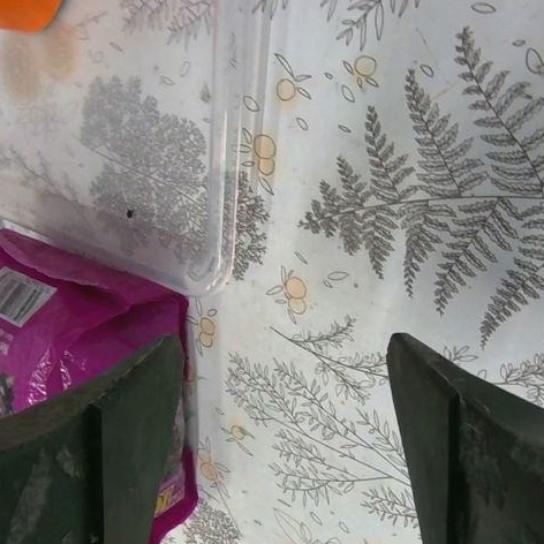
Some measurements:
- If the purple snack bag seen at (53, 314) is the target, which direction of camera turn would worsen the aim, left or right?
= right
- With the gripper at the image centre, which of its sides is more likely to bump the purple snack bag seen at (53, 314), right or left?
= left
